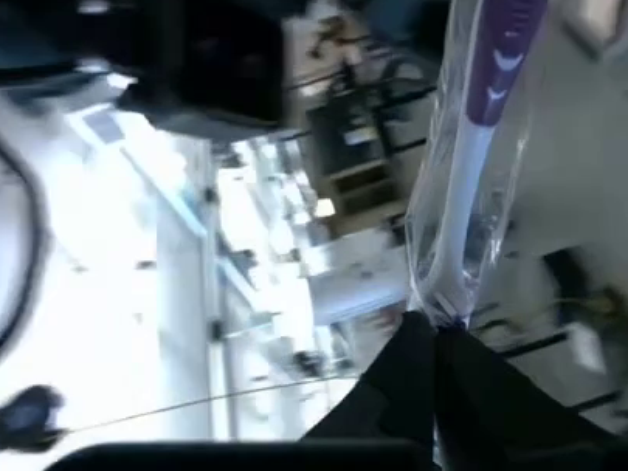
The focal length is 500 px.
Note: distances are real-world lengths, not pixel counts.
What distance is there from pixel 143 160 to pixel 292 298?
1.758 metres

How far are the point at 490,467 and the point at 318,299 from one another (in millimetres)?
4739

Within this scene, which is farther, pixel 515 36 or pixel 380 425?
pixel 515 36

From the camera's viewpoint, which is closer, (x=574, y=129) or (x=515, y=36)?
(x=515, y=36)

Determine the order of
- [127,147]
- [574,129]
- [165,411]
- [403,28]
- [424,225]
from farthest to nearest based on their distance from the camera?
[127,147]
[165,411]
[574,129]
[403,28]
[424,225]

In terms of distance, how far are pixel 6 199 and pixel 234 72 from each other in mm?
3357

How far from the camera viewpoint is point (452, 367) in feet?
0.259

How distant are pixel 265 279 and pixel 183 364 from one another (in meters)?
1.168

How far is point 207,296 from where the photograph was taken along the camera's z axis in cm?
451.4

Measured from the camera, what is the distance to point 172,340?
3969mm

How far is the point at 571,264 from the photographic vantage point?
124.33 inches

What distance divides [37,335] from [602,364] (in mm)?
3351

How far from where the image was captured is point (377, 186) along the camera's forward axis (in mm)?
4323

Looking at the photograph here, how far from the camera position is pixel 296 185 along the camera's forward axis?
4.913 metres

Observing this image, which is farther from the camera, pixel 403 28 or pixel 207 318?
pixel 207 318

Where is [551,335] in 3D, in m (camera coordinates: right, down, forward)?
(1.650, 0.698, 3.293)

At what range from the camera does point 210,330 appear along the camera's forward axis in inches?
173.50

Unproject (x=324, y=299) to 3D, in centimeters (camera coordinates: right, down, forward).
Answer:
(11.3, 60.9, 476.8)

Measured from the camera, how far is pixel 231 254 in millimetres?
4819

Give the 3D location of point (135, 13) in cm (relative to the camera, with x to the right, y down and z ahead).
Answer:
(-5.8, -7.3, 17.7)

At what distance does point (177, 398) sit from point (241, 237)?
1625 millimetres

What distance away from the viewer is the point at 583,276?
10.129 ft

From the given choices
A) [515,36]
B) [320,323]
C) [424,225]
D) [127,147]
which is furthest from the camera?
[320,323]
